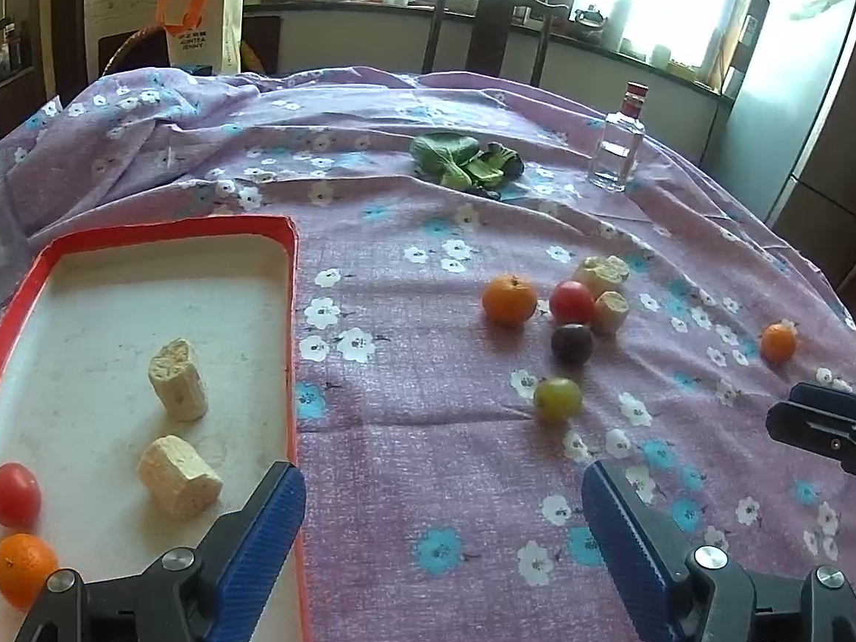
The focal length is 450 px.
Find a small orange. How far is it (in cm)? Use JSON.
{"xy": [508, 297], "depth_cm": 29.0}
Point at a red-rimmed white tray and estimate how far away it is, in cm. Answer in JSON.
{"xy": [62, 400], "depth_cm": 19.5}
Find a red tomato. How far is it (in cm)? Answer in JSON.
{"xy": [570, 304], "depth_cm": 30.2}
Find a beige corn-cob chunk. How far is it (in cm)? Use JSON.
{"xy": [173, 373], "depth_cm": 18.7}
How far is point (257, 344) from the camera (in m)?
0.254
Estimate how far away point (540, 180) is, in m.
0.492
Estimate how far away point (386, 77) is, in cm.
77.3
